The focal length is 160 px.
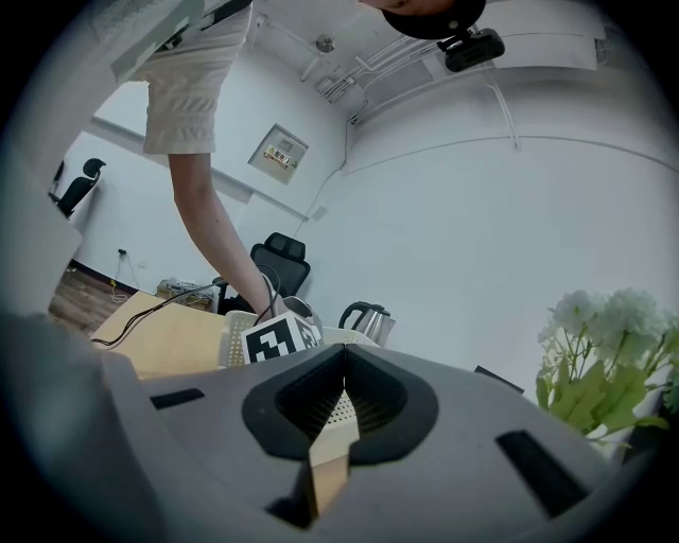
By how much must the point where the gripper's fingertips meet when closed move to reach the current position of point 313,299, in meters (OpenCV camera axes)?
(-0.239, 0.228, 1.285)

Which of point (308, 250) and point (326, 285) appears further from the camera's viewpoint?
point (308, 250)

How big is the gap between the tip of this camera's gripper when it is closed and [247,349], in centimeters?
11.4

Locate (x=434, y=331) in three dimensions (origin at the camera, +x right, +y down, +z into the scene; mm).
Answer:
(412, 281, 624)

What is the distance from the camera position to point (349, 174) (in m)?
1.58

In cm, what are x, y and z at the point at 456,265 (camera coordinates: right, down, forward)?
(52.2, -1.0, 63.4)

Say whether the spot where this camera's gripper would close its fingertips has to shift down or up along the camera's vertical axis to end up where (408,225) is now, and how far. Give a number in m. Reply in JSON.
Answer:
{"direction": "up", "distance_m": 0.306}

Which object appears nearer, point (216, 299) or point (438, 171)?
point (438, 171)

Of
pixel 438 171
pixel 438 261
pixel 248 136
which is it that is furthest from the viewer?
pixel 248 136

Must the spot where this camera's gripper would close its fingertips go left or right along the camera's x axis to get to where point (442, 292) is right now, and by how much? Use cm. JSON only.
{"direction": "right", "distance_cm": 46.8}

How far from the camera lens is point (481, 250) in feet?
1.85

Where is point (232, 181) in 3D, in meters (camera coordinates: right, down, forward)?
(-1.032, -0.821, 1.248)

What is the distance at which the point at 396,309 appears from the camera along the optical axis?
0.80 metres

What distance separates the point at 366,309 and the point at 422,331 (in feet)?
0.97

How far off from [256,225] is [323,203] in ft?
2.46

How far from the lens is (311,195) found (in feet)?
5.52

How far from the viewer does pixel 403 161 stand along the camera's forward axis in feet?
3.45

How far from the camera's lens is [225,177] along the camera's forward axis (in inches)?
46.82

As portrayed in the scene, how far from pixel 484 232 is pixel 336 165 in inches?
68.50

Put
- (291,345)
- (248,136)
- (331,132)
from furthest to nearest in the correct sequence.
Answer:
(331,132), (248,136), (291,345)

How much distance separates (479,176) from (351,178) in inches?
46.62

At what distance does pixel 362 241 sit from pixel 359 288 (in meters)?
0.35

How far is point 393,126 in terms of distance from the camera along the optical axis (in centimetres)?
125.9

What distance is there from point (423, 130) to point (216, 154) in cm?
177.5

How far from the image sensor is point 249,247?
4.832 feet

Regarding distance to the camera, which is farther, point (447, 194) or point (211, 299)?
point (211, 299)

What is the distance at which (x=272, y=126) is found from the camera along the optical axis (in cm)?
122.4
